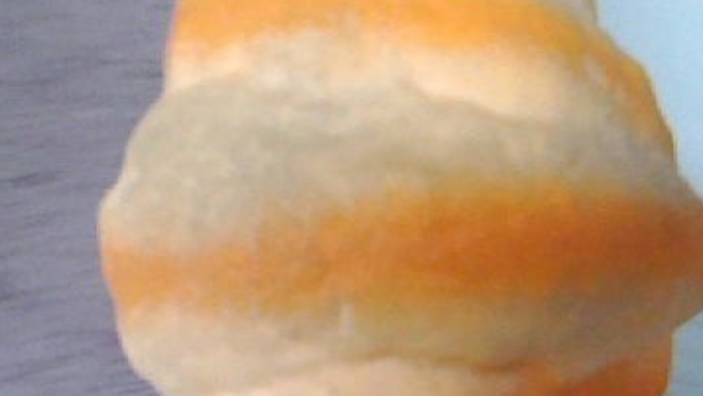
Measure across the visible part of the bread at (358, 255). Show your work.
Actual size ≈ 8.0 cm
Endpoints: (147, 376), (650, 90)
Size in pixels = √((650 − 147)² + (376 − 90)²) = 579 px
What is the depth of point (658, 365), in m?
0.152
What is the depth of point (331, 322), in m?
0.116
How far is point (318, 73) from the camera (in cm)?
12.0
